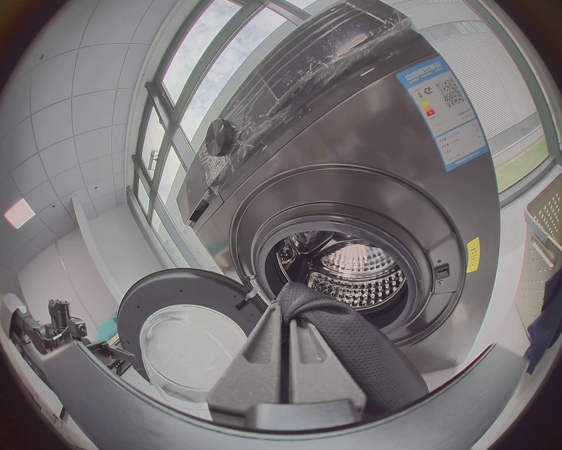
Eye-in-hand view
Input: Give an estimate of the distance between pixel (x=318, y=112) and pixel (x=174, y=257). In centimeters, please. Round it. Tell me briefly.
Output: Roughly 367 cm in a straight line.
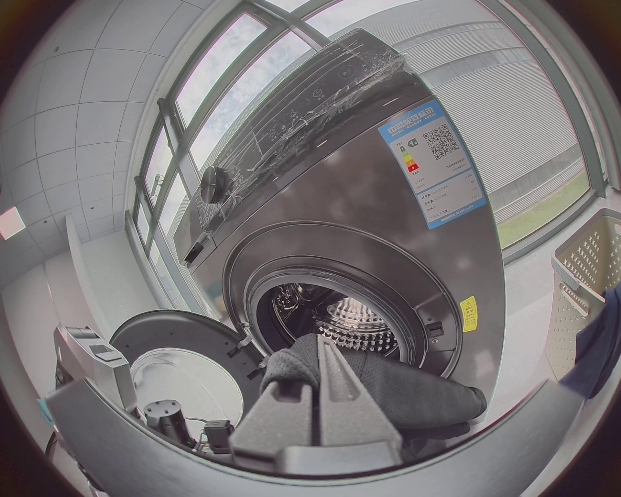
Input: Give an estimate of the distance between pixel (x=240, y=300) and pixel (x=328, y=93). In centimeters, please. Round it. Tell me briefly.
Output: Roughly 38 cm in a straight line.
